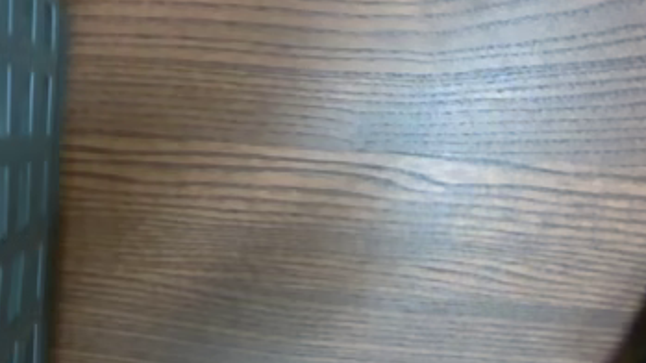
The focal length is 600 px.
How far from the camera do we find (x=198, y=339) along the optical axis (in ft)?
1.023

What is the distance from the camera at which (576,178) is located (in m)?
0.305

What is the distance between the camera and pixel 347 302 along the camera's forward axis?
12.20 inches

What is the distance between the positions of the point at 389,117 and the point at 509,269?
0.098 meters

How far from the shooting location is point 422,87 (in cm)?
30.1

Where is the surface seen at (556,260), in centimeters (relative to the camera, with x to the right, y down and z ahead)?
(11.7, 4.0, 30.8)

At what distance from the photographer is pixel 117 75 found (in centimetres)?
30.1

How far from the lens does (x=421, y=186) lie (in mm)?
305

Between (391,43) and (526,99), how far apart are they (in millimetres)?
73

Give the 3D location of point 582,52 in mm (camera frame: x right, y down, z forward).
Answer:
(128, -64, 300)

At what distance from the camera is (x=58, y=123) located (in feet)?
0.964

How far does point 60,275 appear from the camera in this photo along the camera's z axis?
30.9 cm

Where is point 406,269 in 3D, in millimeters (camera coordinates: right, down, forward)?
(42, 45, 309)

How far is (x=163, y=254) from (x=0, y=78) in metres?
0.125

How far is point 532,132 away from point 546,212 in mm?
41

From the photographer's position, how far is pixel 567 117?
30.2 centimetres

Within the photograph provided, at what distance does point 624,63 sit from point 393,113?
11.6 centimetres
